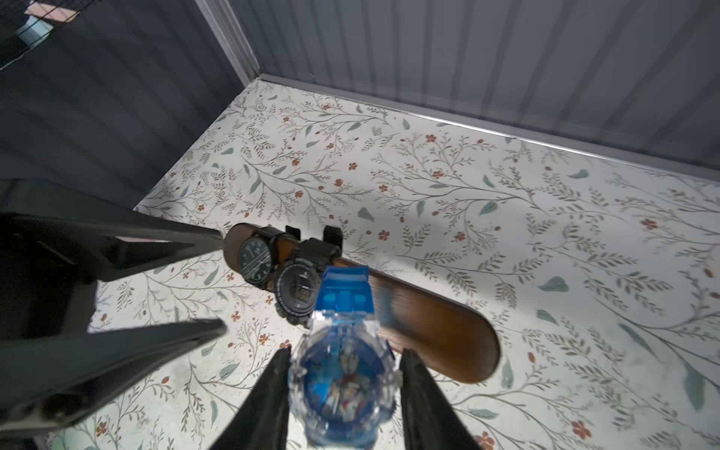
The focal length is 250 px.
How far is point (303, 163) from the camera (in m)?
0.488
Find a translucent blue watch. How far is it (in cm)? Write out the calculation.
Pixel: (343, 380)
Edge pixels: (293, 357), (393, 357)
Span in the image = 393 - 293 = 100 px
Physical span: about 3.2 cm
Distance from the camera = focal length * physical span / span in the image = 250 * 3.2 / 100 = 8.0 cm
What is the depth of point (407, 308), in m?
0.187
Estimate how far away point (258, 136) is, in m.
0.554
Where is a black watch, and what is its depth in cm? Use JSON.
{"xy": [298, 278], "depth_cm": 20.1}
